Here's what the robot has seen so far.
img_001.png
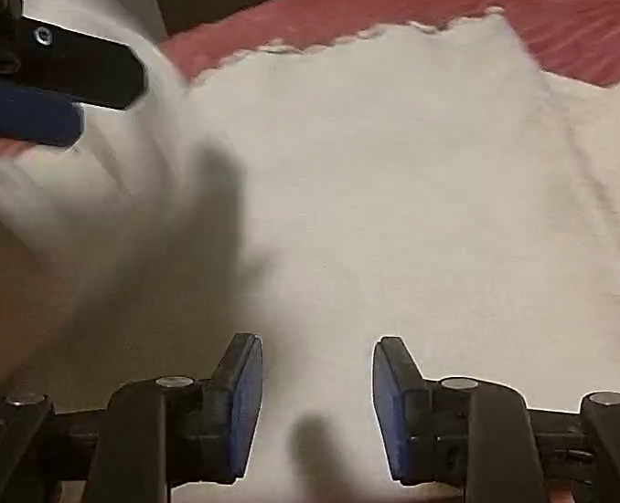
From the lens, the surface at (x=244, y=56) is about 0.394 meters away.
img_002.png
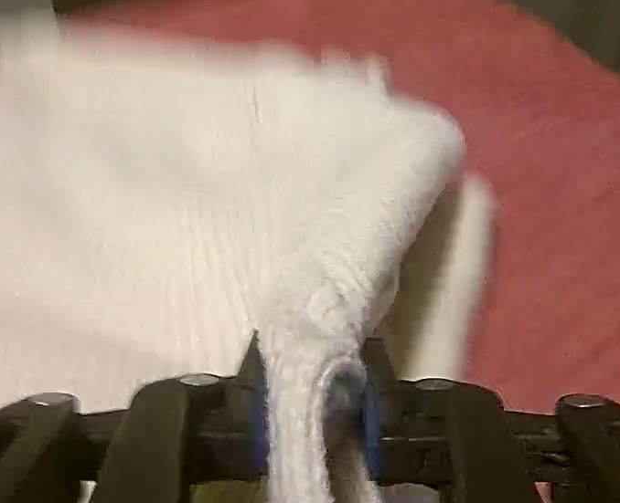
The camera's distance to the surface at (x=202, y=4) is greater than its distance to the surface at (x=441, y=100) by 0.119 meters.
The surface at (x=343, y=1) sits 0.442 meters from the camera.
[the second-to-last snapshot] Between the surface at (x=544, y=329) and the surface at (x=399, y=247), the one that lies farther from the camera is the surface at (x=399, y=247).
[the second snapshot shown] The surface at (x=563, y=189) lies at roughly 0.270 meters from the camera.
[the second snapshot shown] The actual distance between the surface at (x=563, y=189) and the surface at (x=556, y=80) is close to 0.129 meters.
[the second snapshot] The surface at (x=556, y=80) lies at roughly 0.369 meters from the camera.
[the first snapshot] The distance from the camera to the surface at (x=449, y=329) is 0.218 meters.
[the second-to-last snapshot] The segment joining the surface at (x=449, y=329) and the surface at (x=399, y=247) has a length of 0.045 meters.
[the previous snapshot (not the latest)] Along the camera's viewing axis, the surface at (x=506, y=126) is 0.280 meters out.
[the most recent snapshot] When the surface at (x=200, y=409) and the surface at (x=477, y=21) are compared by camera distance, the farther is the surface at (x=477, y=21).
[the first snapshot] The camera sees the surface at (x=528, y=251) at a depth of 0.233 meters.
